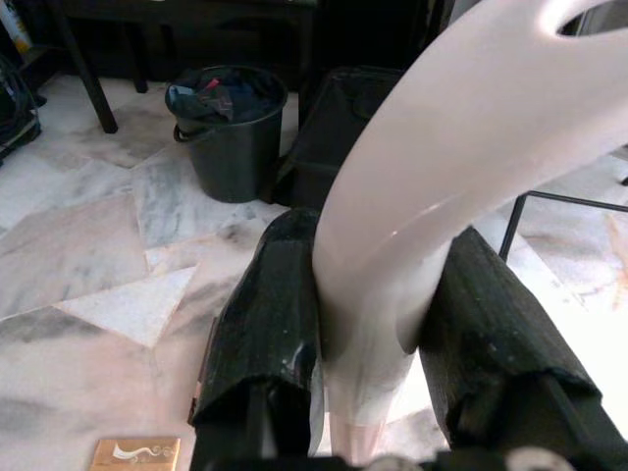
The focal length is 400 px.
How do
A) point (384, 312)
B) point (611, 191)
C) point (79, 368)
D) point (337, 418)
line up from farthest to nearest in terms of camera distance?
point (611, 191) > point (79, 368) > point (337, 418) > point (384, 312)

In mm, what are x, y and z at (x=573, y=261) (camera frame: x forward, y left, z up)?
(1008, -657, -84)

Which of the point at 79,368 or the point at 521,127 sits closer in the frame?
the point at 521,127

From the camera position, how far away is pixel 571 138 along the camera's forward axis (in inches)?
2.80

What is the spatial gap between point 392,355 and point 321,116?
93.8 centimetres

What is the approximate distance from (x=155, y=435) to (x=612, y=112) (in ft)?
2.717

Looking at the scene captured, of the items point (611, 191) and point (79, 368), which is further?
point (611, 191)

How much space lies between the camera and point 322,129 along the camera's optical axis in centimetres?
92.7

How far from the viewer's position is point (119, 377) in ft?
2.555

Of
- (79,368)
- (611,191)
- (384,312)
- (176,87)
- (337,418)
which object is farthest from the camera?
(611,191)

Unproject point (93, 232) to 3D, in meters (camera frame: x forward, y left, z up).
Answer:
(1.005, 0.560, -0.009)

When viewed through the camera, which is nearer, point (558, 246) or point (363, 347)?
point (363, 347)

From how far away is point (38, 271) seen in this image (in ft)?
3.034

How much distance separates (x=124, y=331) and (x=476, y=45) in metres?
0.911

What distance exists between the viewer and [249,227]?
40.76 inches

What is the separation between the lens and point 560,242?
41.28 inches

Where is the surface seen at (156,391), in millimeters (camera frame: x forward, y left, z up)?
(764, 306, -314)

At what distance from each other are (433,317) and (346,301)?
15 millimetres

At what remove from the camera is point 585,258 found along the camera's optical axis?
1020 mm

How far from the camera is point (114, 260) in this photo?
0.952 meters

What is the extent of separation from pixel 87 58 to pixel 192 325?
0.828 metres

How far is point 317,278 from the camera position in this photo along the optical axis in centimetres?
6.6
